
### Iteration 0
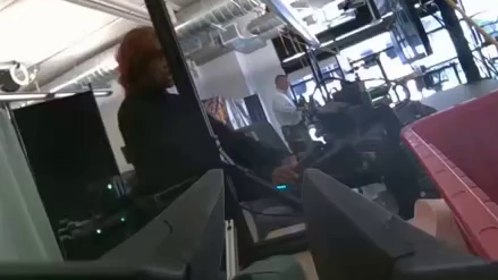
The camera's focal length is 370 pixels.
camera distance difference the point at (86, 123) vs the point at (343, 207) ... 8 feet

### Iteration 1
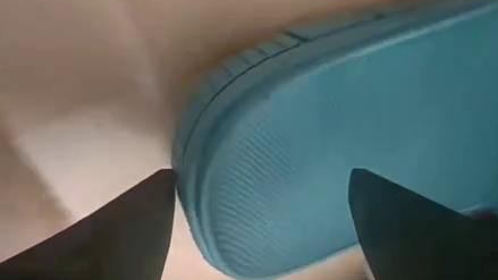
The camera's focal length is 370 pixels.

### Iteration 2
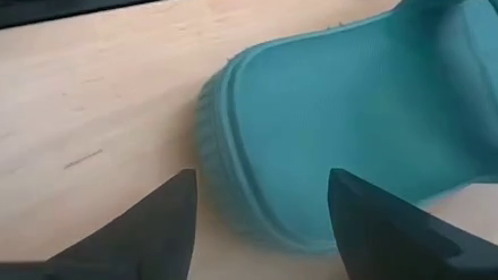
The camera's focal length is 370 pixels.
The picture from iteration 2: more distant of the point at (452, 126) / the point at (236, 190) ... the point at (452, 126)
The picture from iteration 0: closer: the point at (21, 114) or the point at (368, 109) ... the point at (368, 109)
